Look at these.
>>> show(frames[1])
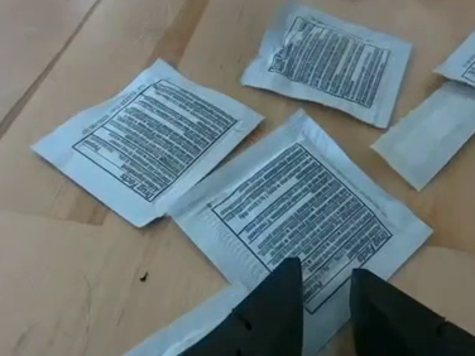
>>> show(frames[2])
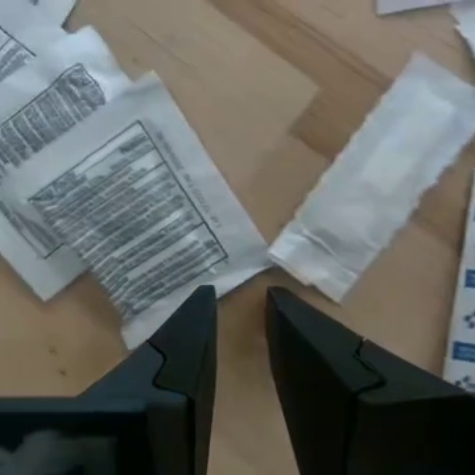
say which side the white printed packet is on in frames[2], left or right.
Right
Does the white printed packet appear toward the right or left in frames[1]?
Left
